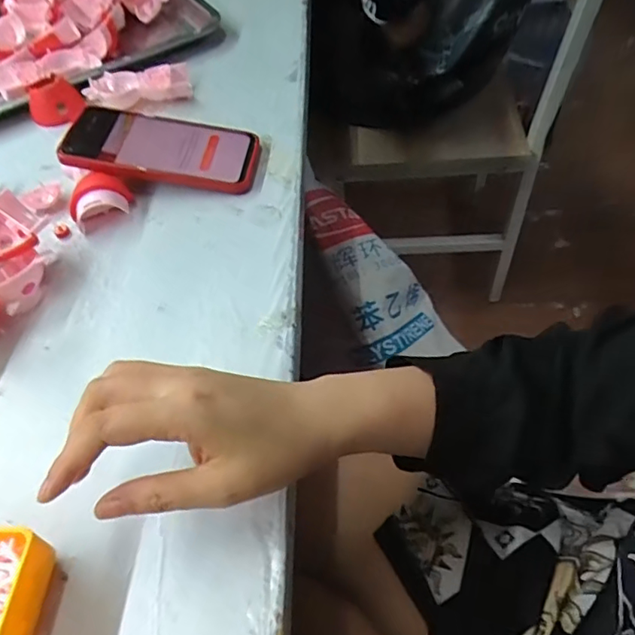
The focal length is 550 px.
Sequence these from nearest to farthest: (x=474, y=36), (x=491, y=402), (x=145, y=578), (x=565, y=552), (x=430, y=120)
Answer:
(x=145, y=578) → (x=491, y=402) → (x=565, y=552) → (x=474, y=36) → (x=430, y=120)

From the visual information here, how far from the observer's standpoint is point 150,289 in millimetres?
430

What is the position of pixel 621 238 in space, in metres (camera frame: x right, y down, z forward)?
(0.710, -0.183, 1.287)

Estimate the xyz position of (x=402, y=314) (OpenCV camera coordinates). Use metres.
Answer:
(0.138, -0.004, 0.894)

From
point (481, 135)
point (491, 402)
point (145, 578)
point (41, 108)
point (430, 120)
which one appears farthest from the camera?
point (481, 135)

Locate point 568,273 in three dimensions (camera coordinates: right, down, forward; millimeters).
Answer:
(597, -105, 1314)

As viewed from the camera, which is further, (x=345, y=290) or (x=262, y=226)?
(x=345, y=290)

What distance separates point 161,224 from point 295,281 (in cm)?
13.6

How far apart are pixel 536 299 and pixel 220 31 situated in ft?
3.046

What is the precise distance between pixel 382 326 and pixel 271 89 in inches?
15.16

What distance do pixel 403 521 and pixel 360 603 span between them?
0.079 meters

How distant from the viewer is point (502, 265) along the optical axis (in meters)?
1.148

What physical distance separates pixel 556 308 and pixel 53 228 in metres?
1.077

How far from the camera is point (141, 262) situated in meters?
0.449

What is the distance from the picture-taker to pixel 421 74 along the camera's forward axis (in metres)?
0.851

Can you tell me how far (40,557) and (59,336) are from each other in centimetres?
16.8

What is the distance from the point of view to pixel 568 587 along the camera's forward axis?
0.408 m

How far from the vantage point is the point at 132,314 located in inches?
16.35

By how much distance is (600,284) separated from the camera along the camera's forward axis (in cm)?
130.9

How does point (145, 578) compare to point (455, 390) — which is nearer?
point (145, 578)

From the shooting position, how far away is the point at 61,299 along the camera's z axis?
0.430 metres

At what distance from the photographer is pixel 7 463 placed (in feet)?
1.151
